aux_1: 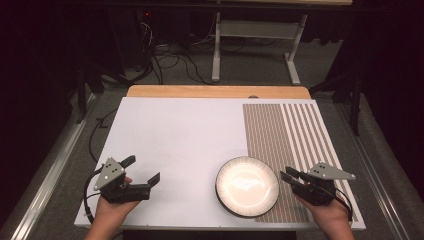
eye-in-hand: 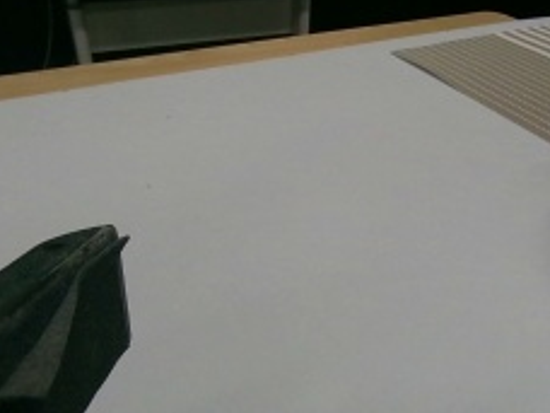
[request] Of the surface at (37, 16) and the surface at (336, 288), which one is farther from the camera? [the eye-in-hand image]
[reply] The surface at (37, 16).
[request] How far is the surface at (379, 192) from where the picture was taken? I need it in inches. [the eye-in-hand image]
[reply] 13 inches.
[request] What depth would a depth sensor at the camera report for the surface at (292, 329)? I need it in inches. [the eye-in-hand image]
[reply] 9 inches.
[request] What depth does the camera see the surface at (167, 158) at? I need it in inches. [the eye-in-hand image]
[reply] 14 inches.
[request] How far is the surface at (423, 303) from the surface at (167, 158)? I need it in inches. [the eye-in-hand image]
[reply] 8 inches.
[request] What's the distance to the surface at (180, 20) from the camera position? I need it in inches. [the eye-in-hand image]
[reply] 69 inches.
